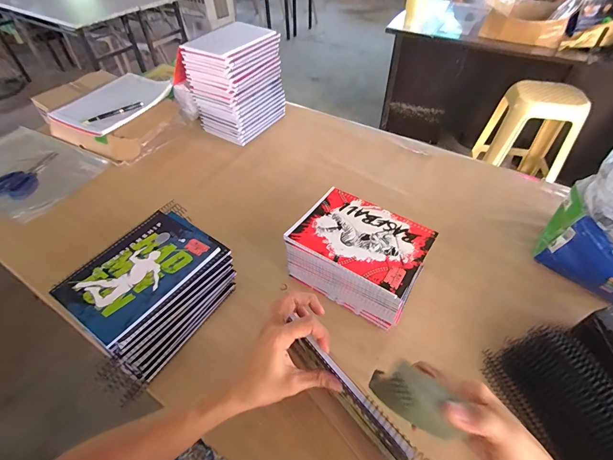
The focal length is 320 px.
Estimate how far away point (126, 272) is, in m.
0.508
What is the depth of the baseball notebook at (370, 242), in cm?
54.8
